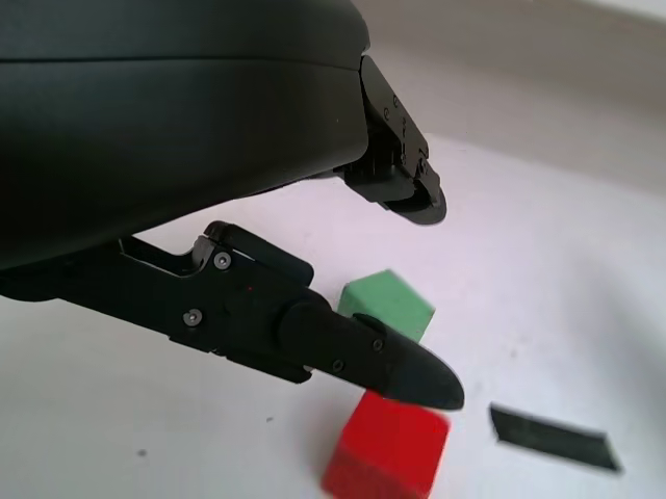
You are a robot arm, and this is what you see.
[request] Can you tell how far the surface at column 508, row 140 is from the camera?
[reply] That's 565 mm.
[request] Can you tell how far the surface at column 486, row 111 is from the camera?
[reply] That's 555 mm.
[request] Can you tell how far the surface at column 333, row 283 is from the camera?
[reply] That's 334 mm.
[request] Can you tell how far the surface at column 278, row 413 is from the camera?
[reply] That's 248 mm.
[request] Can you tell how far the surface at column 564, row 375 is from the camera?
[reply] That's 309 mm.
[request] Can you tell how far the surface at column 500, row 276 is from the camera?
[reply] That's 381 mm.
